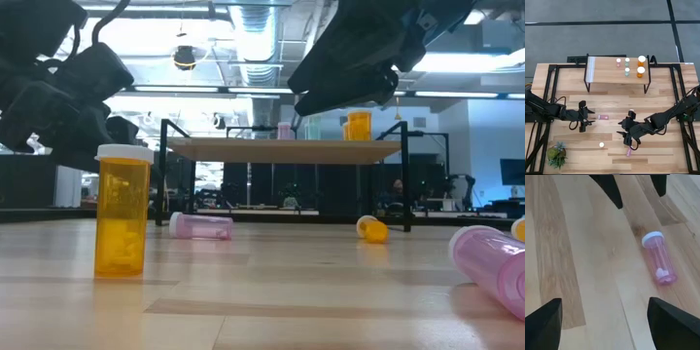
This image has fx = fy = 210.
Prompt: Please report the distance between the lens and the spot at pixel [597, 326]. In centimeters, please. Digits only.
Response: 22.0

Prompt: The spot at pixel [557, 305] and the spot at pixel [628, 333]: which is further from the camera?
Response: spot at pixel [628, 333]

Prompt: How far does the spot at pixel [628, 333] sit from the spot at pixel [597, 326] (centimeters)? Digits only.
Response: 3.3

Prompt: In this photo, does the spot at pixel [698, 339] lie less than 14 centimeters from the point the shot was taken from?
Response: Yes.

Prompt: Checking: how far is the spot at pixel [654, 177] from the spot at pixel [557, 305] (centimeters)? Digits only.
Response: 21.4

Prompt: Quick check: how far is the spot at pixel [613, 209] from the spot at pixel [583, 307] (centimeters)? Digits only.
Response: 16.3

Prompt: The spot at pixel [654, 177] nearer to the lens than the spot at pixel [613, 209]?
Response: Yes.

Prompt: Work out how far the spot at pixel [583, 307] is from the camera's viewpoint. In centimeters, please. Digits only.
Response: 23.1

